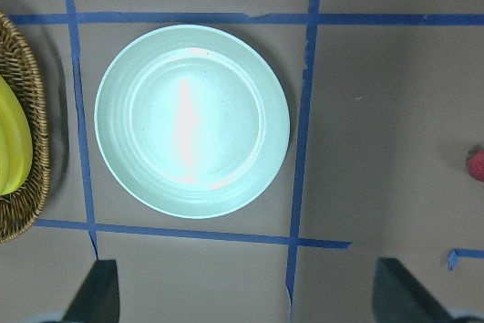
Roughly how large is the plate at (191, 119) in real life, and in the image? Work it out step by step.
Actual size ≈ 19.6 cm
Opposite edges: (103, 77), (280, 165)
Size in the image = √((280 − 103)² + (165 − 77)²) = 198 px
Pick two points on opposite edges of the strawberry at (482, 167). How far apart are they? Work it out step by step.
Actual size ≈ 3.2 cm
Opposite edges: (482, 148), (482, 181)
Size in the image = 181 − 148 = 33 px
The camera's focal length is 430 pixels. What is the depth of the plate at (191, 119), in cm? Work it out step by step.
Distance from the camera = focal length × actual size ÷ size in the image = 430 × 19.6 ÷ 198 = 42.6 cm
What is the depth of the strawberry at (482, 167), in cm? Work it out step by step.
Distance from the camera = focal length × actual size ÷ size in the image = 430 × 3.2 ÷ 33 = 41.7 cm
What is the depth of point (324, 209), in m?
0.460
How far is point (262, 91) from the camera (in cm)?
41.3
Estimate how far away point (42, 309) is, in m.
0.562
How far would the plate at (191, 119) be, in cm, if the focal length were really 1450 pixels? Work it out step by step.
Distance from the camera = focal length × actual size ÷ size in the image = 1450 × 19.6 ÷ 198 = 143.5 cm
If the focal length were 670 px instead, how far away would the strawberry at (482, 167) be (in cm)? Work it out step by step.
Distance from the camera = focal length × actual size ÷ size in the image = 670 × 3.2 ÷ 33 = 65.0 cm
